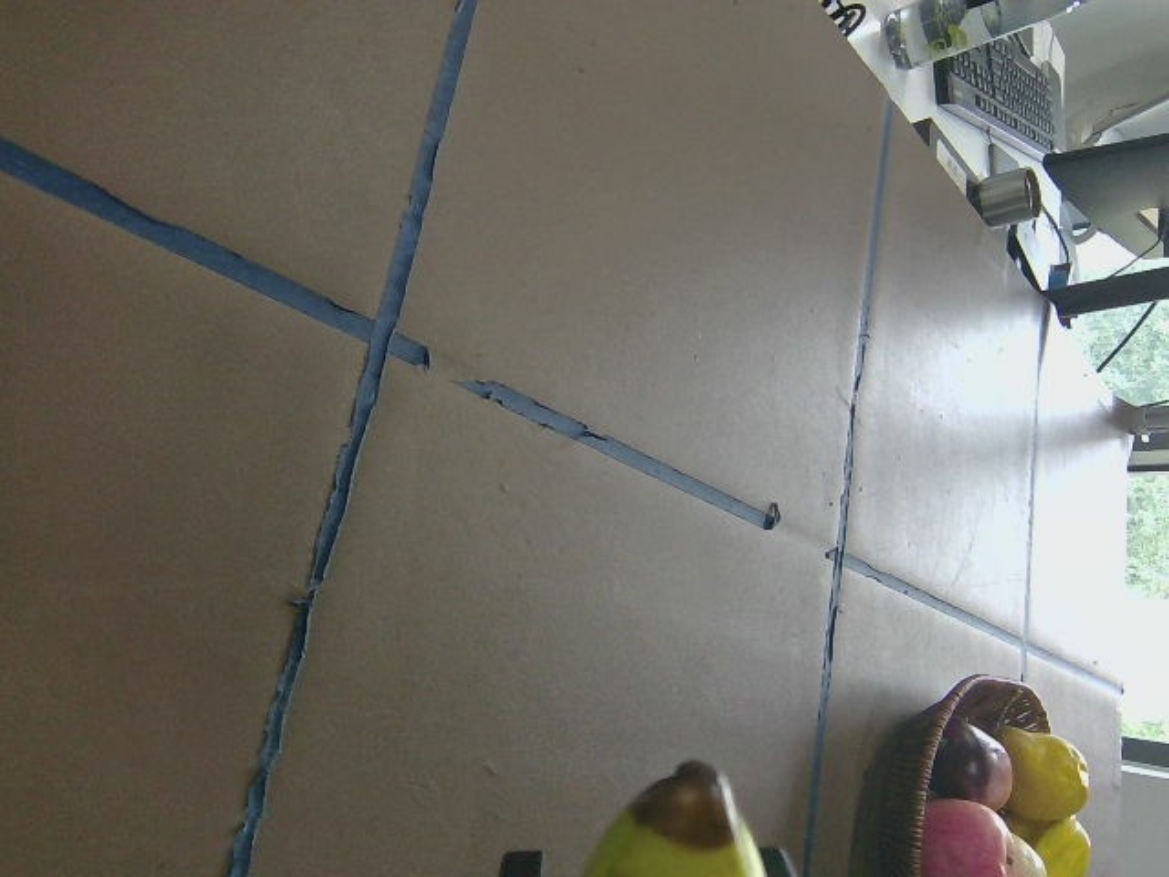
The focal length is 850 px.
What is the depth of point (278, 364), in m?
0.319
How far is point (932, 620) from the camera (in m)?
0.717
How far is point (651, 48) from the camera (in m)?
0.491
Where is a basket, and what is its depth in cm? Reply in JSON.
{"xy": [992, 702], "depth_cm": 71.9}
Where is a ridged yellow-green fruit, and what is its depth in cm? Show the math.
Position in the image: (1049, 790)
Edge pixels: (1043, 733), (1043, 821)
Apparent size = 821 - 733 = 88 px
Real size ≈ 7.0 cm
Depth = focal length * real size / apparent size = 850 * 7.0 / 88 = 67.6 cm
